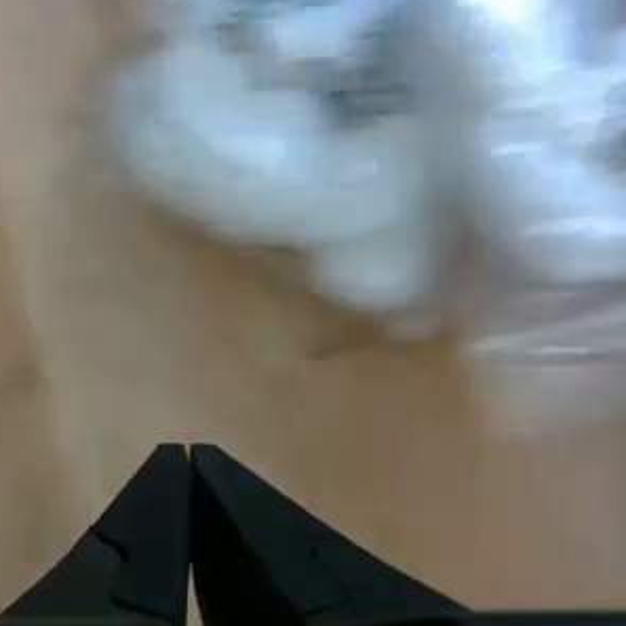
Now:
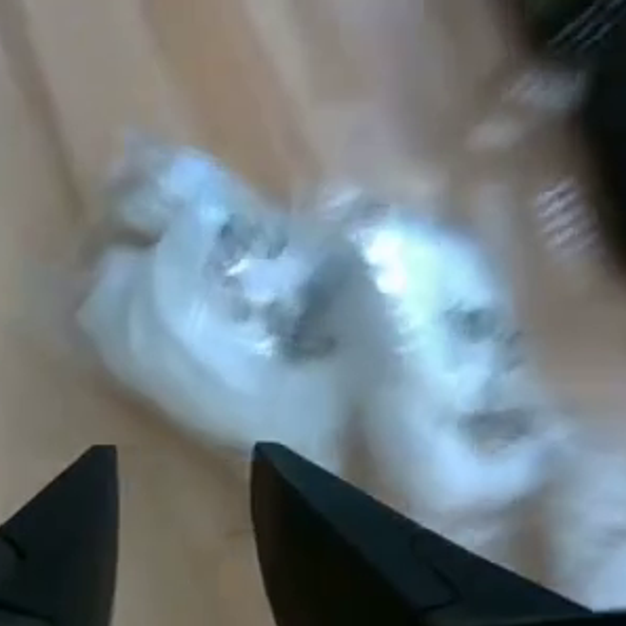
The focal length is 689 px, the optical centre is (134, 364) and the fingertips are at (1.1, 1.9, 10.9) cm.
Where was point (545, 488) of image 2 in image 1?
out of view
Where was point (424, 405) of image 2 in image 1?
[529, 134]
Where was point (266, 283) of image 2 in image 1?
[306, 34]
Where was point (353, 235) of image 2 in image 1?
out of view
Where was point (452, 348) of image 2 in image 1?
[578, 41]
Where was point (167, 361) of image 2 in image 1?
[193, 165]
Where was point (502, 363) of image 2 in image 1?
out of view
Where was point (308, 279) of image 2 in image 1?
[373, 18]
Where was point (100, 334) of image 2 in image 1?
[125, 149]
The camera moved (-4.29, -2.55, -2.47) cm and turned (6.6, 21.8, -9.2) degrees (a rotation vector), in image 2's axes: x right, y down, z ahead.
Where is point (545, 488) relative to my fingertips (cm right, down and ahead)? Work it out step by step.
Match in image 1: out of view, so can't triangulate
Depth: about 17.6 cm
Right of the camera = (x - centre x) * depth / focal length = (545 - 134) * 17.6 / 689 = 10.5 cm
Down from the camera = (y - centre y) * depth / focal length = (488 - 364) * 17.6 / 689 = 3.2 cm
From the fingertips = (right, down, depth) - fingertips = (10.5, 3.2, 17.6) - (1.1, 1.9, 10.9) = (9.4, 1.3, 6.7) cm
Between the fingers? no
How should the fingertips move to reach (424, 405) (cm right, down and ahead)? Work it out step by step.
Match in image 1: (529, 134)
Lens distortion: small
Without the rotation = (529, 134) rotated by (-6.6, -21.8, 9.2) degrees = (246, 280)
Shift in x = 246 - 424 = -178 px
Pixels from centre = 246 - 134 = 112 px
Depth = (focal length * move right - pixels from centre * move ahead) / shift = (689 * (-4.29) - 112 * (-2.47)) / (-178) = (-2955.81 - (-276.64)) / (-178) = -2679.17 / (-178) = 15.1 cm
Right of the camera = (x - centre x) * depth / focal length = (424 - 134) * 15.1 / 689 = 6.4 cm
Down from the camera = (y - centre y) * depth / focal length = (405 - 364) * 15.1 / 689 = 0.9 cm
From the fingertips = (right, down, depth) - fingertips = (6.4, 0.9, 15.1) - (1.1, 1.9, 10.9) = (5.3, -1.0, 4.2) cm
Between the fingers? no
